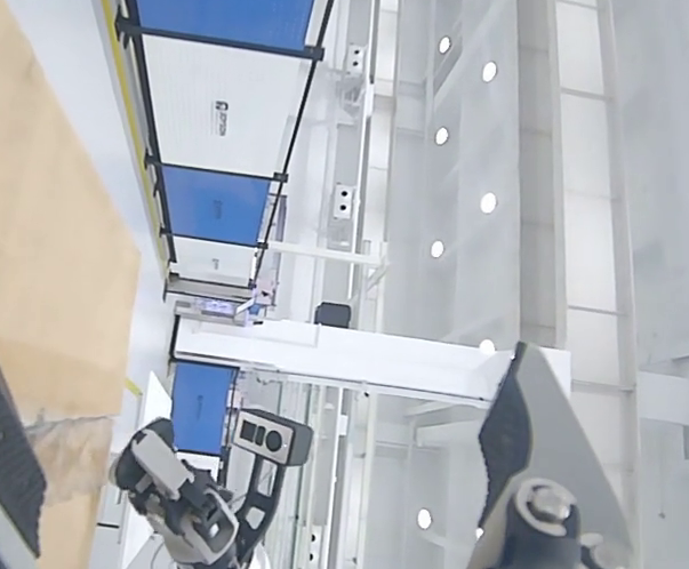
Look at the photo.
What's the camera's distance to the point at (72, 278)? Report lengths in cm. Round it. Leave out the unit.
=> 22
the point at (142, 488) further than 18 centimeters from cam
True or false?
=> True.
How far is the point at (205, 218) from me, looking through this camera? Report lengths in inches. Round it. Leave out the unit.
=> 203
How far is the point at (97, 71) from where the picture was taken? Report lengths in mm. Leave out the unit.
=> 2663
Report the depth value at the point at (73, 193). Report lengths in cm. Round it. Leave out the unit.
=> 22
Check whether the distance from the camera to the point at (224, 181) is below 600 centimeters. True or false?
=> True.
